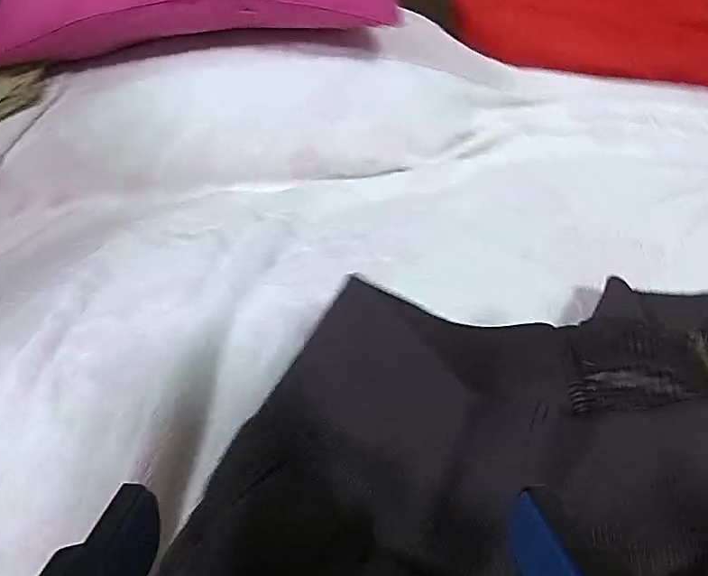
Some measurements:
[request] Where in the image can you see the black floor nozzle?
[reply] This photo doesn't show any black floor nozzle.
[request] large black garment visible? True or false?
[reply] True
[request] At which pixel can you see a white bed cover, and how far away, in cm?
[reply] x=152, y=285, 35.4 cm
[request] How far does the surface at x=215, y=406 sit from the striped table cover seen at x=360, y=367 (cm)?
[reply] No striped table cover in view, so I can't say.
